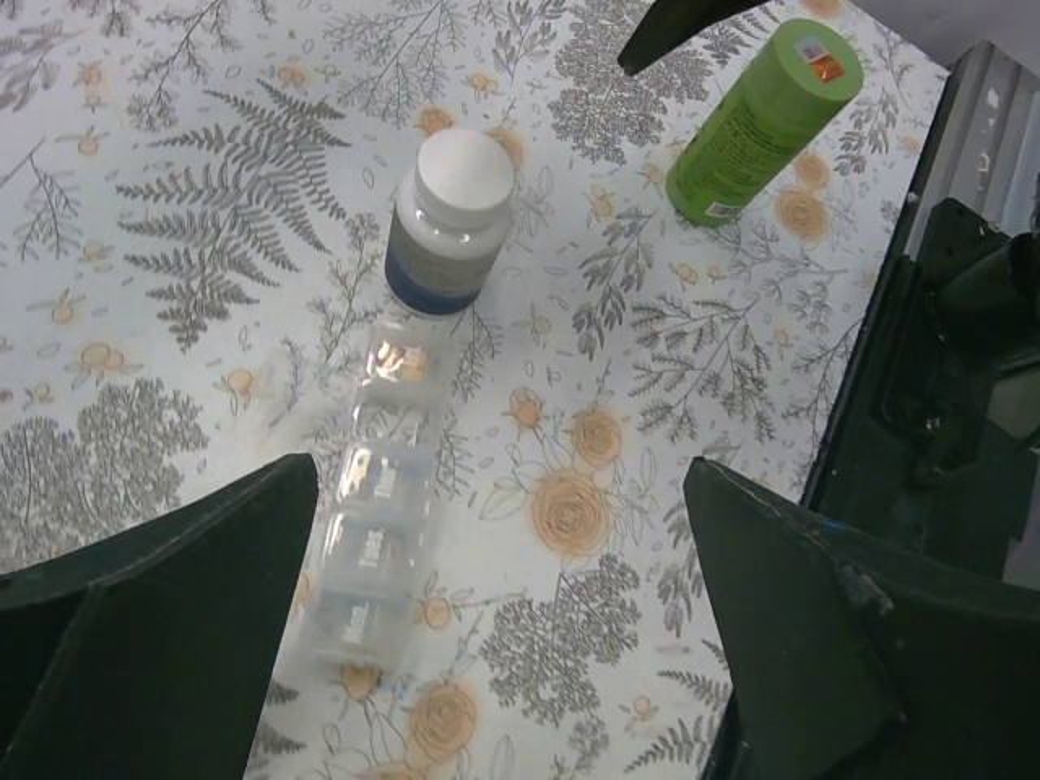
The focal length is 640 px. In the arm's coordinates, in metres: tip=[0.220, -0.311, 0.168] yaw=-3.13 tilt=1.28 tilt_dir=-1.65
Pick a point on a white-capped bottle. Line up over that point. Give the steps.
White-capped bottle: pixel (452, 215)
Spot straight below the gripper: (421, 550)
Error right in the picture ~ -0.004 m
Error up in the picture ~ 0.117 m
Picture right, in the arm's axes = (cos(yaw), sin(yaw)) = (cos(-3.13), sin(-3.13)) = (-1.000, -0.012)
Picture up, in the arm's axes = (-sin(yaw), cos(yaw)) = (0.012, -1.000)
Move = error right * picture right + error up * picture up = -0.004 * (-1.000, -0.012) + 0.117 * (0.012, -1.000) = (0.005, -0.117) m
Target = tip + move = (0.220, -0.311) + (0.005, -0.117) = (0.225, -0.428) m
Distance to move = sqrt(0.005**2 + (-0.117)**2) = 0.117 m
Lined up before the move (within 0.02 m)? 0.117 >= 0.02, so no
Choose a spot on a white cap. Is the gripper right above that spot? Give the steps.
White cap: pixel (463, 169)
Spot straight below the gripper: (421, 550)
Error right in the picture ~ -0.001 m
Error up in the picture ~ 0.134 m
Picture right, in the arm's axes = (cos(yaw), sin(yaw)) = (cos(-3.13), sin(-3.13)) = (-1.000, -0.012)
Picture up, in the arm's axes = (-sin(yaw), cos(yaw)) = (0.012, -1.000)
Move = error right * picture right + error up * picture up = -0.001 * (-1.000, -0.012) + 0.134 * (0.012, -1.000) = (0.003, -0.134) m
Target = tip + move = (0.220, -0.311) + (0.003, -0.134) = (0.223, -0.445) m
Distance to move = sqrt(0.003**2 + (-0.134)**2) = 0.134 m
Lined up (within 0.02 m)? 0.134 >= 0.02, so no
